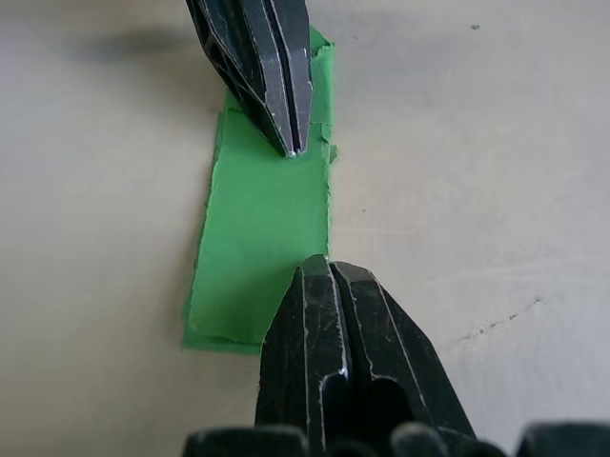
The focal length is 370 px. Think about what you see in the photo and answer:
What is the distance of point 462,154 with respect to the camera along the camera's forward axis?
0.418 feet

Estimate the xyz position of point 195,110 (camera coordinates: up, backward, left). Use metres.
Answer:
(0.039, -0.126, 0.037)

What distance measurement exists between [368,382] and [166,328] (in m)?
0.058

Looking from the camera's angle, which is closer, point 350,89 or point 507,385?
point 507,385

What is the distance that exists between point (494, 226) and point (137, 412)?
11.1 cm

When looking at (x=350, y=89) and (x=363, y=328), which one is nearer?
(x=363, y=328)

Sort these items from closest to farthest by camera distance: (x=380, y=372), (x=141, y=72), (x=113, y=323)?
(x=380, y=372), (x=113, y=323), (x=141, y=72)

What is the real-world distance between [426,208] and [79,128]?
0.114 meters

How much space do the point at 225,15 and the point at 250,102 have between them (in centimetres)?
2.5

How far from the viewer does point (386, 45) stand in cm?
14.7

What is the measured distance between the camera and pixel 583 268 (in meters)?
0.113

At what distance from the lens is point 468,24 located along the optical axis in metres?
0.153

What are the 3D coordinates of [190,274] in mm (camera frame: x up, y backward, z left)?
(-13, -102, 31)

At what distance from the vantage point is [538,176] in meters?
0.126

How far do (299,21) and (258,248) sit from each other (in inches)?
2.74

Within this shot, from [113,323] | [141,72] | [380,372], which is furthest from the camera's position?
[141,72]

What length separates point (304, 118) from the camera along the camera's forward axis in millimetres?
115

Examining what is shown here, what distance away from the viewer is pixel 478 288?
108 mm

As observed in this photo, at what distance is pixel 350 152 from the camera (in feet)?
0.407

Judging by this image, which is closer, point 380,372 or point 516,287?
point 380,372

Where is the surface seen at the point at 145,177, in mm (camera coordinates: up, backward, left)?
(15, -113, 49)

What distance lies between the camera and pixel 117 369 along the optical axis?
0.289 feet

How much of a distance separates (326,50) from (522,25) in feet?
0.281
